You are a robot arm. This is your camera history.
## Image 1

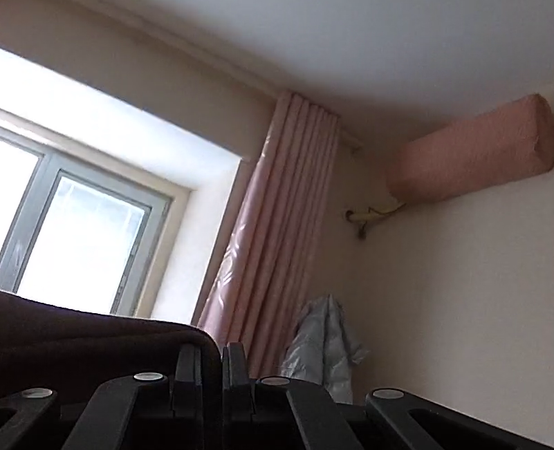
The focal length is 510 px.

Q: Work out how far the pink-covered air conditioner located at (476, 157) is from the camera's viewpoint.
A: 7.3 feet
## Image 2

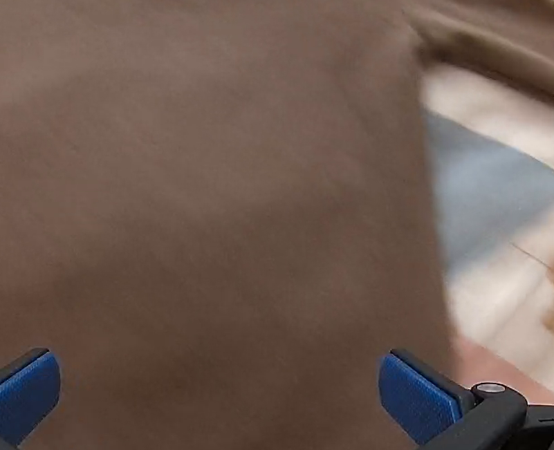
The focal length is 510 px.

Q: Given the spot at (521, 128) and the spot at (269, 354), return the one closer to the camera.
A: the spot at (269, 354)
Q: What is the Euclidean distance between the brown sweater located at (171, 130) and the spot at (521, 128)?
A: 0.7 feet
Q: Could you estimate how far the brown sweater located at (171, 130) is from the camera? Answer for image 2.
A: 1.0 feet
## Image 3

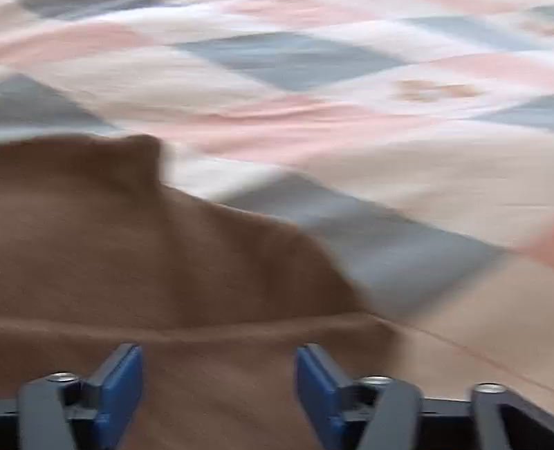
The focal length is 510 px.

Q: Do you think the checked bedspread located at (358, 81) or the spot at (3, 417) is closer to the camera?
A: the spot at (3, 417)
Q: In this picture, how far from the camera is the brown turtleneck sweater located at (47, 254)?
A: 0.8 feet
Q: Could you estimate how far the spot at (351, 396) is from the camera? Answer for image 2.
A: 0.9 feet
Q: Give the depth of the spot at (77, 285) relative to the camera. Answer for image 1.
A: 9.2 feet
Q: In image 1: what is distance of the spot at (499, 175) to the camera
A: 7.1 feet
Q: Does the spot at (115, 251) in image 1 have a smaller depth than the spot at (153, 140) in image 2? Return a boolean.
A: false
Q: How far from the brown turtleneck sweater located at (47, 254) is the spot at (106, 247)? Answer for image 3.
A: 0.1 feet
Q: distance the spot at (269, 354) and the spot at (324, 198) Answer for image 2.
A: 0.3 feet
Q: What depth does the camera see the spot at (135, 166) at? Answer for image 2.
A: 0.9 feet
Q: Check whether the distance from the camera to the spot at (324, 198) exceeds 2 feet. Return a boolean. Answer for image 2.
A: false
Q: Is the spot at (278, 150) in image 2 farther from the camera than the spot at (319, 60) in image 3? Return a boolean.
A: false
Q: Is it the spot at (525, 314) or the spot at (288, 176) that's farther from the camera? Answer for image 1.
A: the spot at (288, 176)
